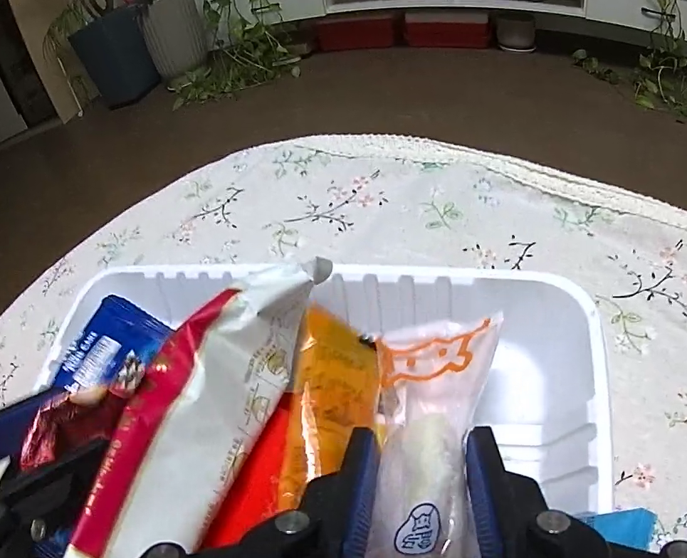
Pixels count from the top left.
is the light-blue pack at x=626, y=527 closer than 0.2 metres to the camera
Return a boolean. True
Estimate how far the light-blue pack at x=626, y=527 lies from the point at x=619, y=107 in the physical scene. 1.484 metres
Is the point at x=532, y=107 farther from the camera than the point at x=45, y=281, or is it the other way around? The point at x=532, y=107
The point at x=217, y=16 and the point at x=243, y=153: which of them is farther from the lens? The point at x=217, y=16
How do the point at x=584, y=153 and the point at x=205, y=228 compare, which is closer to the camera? The point at x=205, y=228
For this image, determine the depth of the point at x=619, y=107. 1.152 metres
